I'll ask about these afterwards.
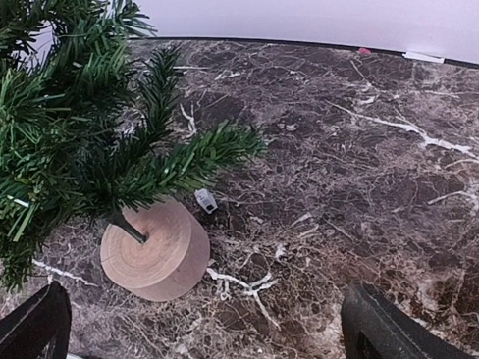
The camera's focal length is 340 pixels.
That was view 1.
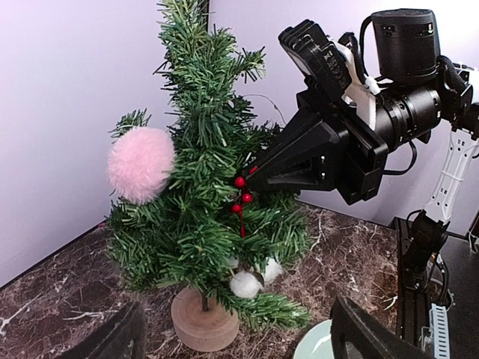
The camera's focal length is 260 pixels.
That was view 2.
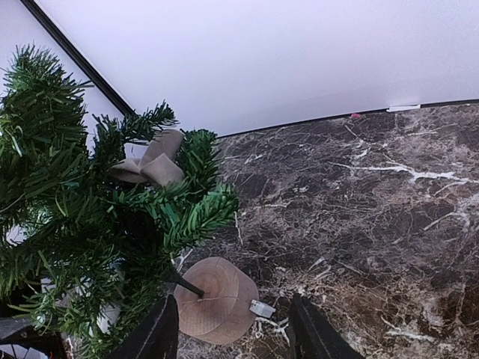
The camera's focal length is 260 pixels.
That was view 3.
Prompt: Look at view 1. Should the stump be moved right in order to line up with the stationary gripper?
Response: Yes.

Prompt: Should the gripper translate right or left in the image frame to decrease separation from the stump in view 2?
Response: left

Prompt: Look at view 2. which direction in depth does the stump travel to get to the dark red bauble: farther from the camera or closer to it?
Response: closer

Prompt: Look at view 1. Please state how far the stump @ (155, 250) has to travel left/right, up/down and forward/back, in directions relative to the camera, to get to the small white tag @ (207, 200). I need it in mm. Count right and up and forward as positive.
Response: (51, 41, 52)

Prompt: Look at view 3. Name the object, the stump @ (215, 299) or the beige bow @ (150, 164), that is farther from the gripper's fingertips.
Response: stump

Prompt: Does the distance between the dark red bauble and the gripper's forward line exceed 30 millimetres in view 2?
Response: No.

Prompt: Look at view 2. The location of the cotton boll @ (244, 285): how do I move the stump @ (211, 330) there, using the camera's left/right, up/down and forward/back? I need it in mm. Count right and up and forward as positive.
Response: (44, 109, -80)

